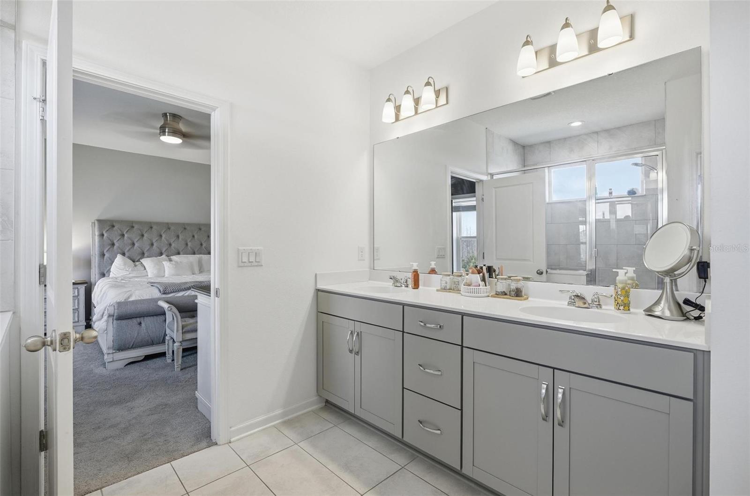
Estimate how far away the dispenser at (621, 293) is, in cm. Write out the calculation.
Edge pixels: (622, 269), (621, 312)
True size ≈ 20.3 cm
Size in the image = √((622 − 621)² + (312 − 269)²) = 43 px
Focal length ≈ 330 px
Depth = focal length × true size / size in the image = 330 × 20.3 / 43 = 155.8 cm
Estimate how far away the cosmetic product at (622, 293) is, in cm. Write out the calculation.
Edge pixels: (622, 269), (621, 312)
True size ≈ 20.2 cm
Size in the image = √((622 − 621)² + (312 − 269)²) = 43 px
Depth = focal length × true size / size in the image = 330 × 20.2 / 43 = 155.0 cm
